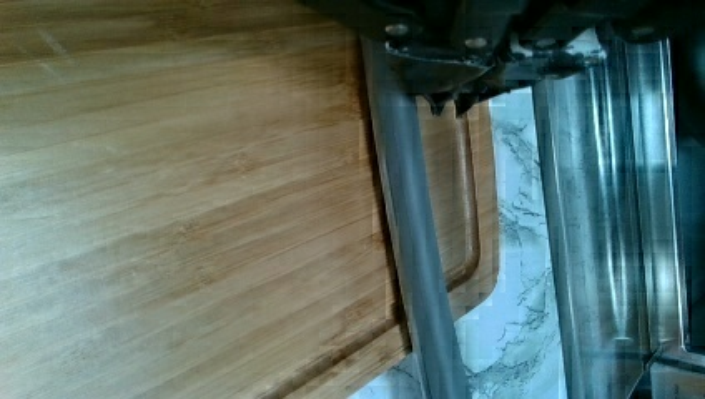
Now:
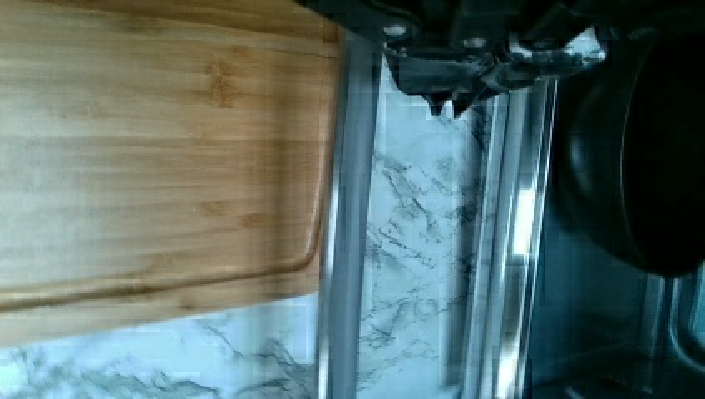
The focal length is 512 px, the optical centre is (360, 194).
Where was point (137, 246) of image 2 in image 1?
[323, 309]
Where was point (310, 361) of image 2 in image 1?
[484, 367]
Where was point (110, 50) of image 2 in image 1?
[242, 84]
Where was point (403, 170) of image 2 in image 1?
[519, 132]
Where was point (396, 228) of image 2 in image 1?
[526, 197]
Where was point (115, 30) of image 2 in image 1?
[241, 57]
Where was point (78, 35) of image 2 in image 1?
[205, 75]
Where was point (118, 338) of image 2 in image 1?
out of view
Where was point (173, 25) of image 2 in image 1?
[296, 33]
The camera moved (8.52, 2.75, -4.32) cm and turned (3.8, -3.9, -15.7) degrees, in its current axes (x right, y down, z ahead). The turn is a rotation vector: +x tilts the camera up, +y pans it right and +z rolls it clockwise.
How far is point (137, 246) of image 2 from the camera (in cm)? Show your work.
Match in image 1: (323, 309)
Lens distortion: small
Without the rotation = (323, 309) rotated by (-3.8, 3.9, 15.7) degrees = (322, 334)
Parallax in x = 322 - 137 = 185 px
Pixels from centre = 322 - 360 = -38 px
Depth = (focal length * move right - pixels from centre * move ahead) / parallax = (512 * 8.52 - (-38) * (-4.32)) / 185 = (4362.24 - 164.16) / 185 = 4198.08 / 185 = 22.7 cm
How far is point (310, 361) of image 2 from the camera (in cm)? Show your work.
Match in image 1: (484, 367)
Lens distortion: small
Without the rotation = (484, 367) rotated by (-3.8, 3.9, 15.7) degrees = (466, 442)
Parallax in x = 466 - 310 = 156 px
Pixels from centre = 466 - 360 = 106 px
Depth = (focal length * move right - pixels from centre * move ahead) / parallax = (512 * 8.52 - 106 * (-4.32)) / 156 = (4362.24 - (-457.92)) / 156 = 4820.16 / 156 = 30.9 cm
